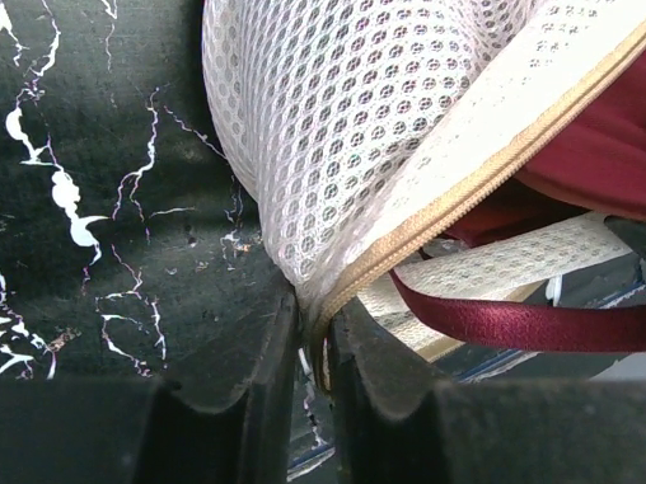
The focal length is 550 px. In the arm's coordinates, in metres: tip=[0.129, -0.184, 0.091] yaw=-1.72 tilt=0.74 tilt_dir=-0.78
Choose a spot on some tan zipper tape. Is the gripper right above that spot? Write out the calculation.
Tan zipper tape: at (460, 200)
Spot straight below the gripper: (217, 211)
Gap right in the picture ~ 0.011 m
Gap up in the picture ~ 0.032 m
Picture right, in the arm's axes = (cos(yaw), sin(yaw)) = (cos(-1.72), sin(-1.72)) = (-0.149, -0.989)
Picture up, in the arm's axes = (-sin(yaw), cos(yaw)) = (0.989, -0.149)
Move = gap right * picture right + gap up * picture up = 0.011 * (-0.149, -0.989) + 0.032 * (0.989, -0.149) = (0.030, -0.016) m
New position = tip + move = (0.129, -0.184) + (0.030, -0.016) = (0.159, -0.200) m
Length of the move = sqrt(0.030**2 + (-0.016)**2) = 0.034 m
Lined up (within 0.02 m)? 0.034 >= 0.02, so no
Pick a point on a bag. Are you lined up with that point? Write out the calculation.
Bag: at (424, 32)
Spot straight below the gripper: (217, 211)
Gap right in the picture ~ 0.019 m
Gap up in the picture ~ 0.064 m
Picture right, in the arm's axes = (cos(yaw), sin(yaw)) = (cos(-1.72), sin(-1.72)) = (-0.149, -0.989)
Picture up, in the arm's axes = (-sin(yaw), cos(yaw)) = (0.989, -0.149)
Move = gap right * picture right + gap up * picture up = 0.019 * (-0.149, -0.989) + 0.064 * (0.989, -0.149) = (0.060, -0.028) m
New position = tip + move = (0.129, -0.184) + (0.060, -0.028) = (0.189, -0.212) m
Length of the move = sqrt(0.060**2 + (-0.028)**2) = 0.066 m
Lined up (within 0.02 m)? 0.066 >= 0.02, so no
